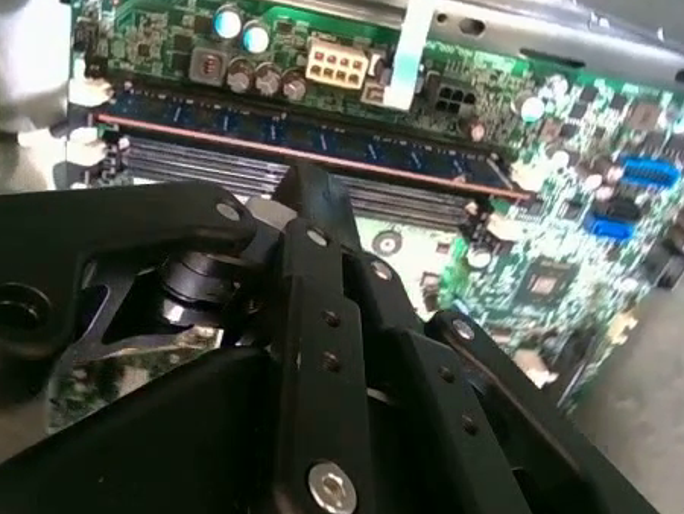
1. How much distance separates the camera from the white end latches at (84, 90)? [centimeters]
17.6
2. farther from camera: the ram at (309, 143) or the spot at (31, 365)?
ram at (309, 143)
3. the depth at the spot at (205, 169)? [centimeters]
19.8
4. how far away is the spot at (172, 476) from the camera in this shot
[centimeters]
6.4
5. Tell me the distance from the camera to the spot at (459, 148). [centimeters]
21.2
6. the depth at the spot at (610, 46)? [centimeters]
21.9
